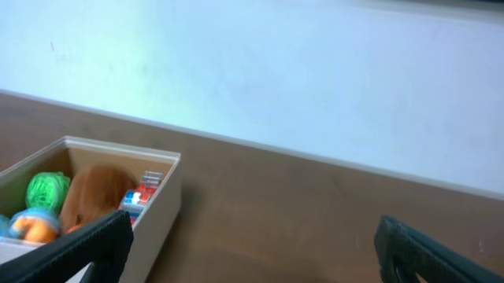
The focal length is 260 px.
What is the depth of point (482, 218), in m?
0.50
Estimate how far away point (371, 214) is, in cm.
46.9
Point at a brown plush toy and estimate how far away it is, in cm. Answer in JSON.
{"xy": [102, 183], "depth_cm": 33.2}
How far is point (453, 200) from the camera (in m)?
0.54
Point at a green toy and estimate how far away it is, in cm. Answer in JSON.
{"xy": [50, 184], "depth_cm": 31.9}
